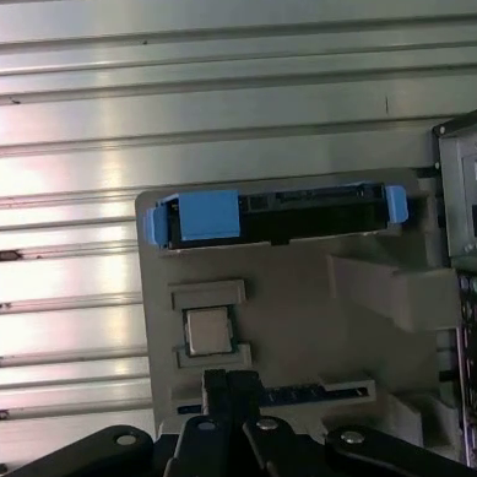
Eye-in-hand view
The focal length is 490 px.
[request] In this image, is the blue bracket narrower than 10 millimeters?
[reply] No.
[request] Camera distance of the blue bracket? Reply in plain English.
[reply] The blue bracket is at a depth of 214 millimeters.
